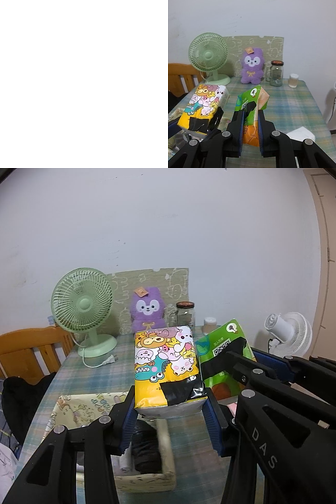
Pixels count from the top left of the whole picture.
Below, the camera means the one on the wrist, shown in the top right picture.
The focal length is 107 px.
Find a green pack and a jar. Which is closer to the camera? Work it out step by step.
Green pack: at (251, 105), depth ≈ 11.7 cm
Jar: at (276, 73), depth ≈ 57.9 cm
Compare the depths: 11.7 < 57.9
Closer: green pack
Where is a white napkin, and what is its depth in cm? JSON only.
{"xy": [300, 134], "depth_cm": 28.6}
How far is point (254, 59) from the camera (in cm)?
60.6
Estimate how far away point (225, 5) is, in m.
0.521
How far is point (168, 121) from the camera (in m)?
0.243
